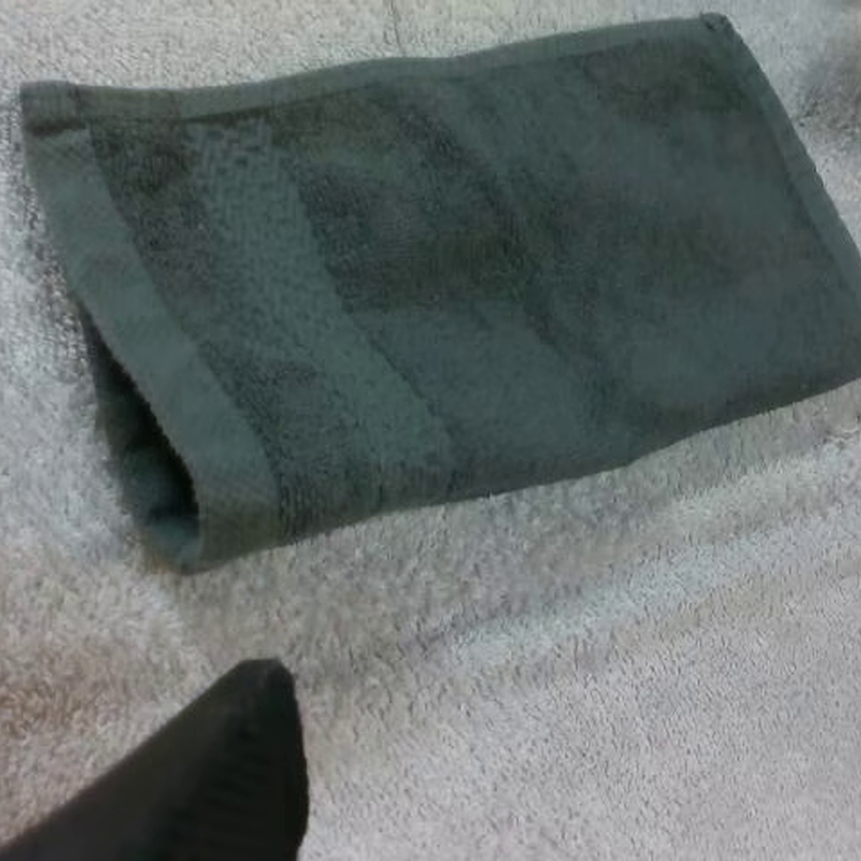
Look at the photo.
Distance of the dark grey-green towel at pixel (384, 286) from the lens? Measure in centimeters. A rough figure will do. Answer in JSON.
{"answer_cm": 33}
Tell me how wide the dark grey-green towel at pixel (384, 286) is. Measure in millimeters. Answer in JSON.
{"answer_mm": 143}
